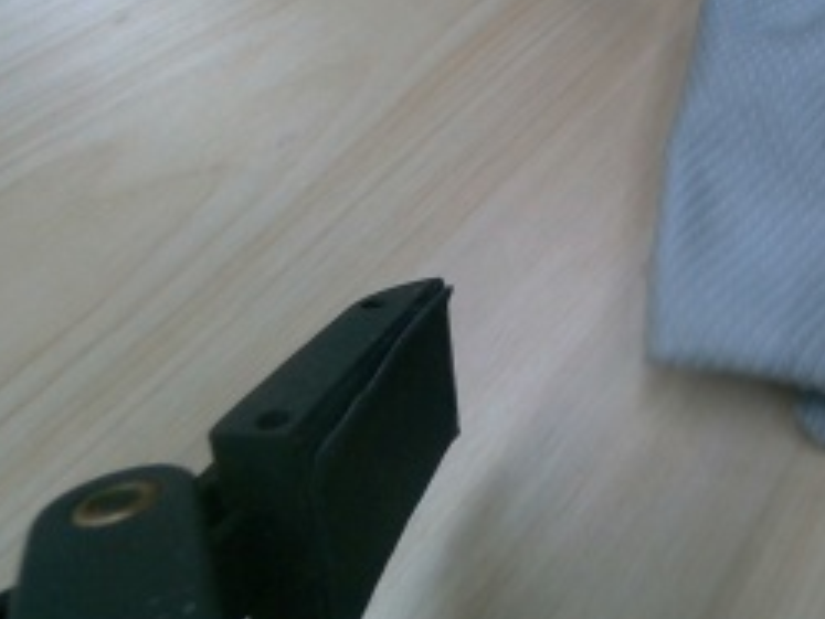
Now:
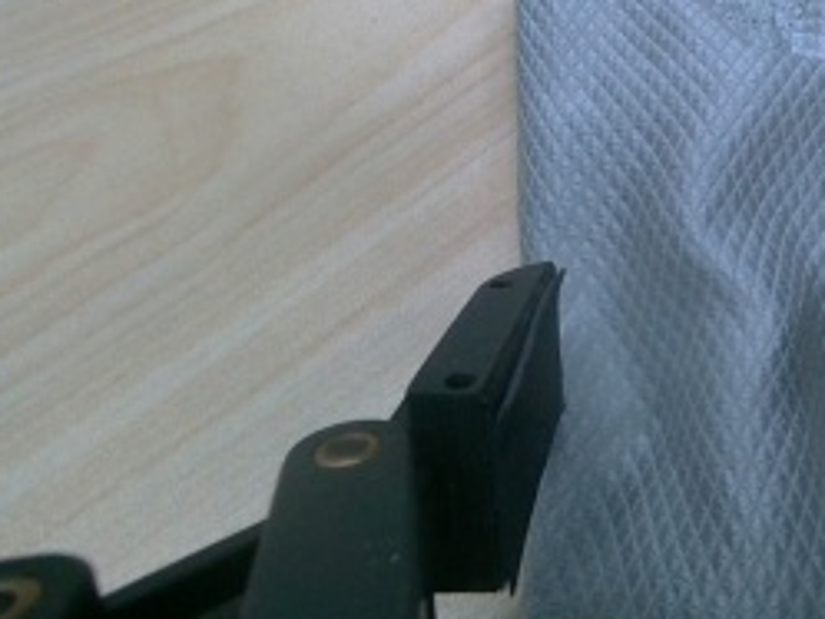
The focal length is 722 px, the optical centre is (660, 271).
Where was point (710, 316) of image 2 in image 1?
moved
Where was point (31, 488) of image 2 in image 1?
out of view
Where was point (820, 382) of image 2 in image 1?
moved
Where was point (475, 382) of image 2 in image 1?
on the gripper
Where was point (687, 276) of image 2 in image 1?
moved
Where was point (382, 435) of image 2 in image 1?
on the gripper
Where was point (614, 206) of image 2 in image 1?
moved
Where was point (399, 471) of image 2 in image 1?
on the gripper
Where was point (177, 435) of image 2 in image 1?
out of view
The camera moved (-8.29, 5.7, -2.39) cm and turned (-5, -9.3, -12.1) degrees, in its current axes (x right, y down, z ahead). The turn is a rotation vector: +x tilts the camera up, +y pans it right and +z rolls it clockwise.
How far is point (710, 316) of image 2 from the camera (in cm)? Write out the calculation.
Match in image 1: it moved, so can't triangulate
Estimated depth ~ 9.7 cm
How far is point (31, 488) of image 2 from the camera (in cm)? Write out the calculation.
Match in image 1: out of view, so can't triangulate
Estimated depth ~ 11.2 cm
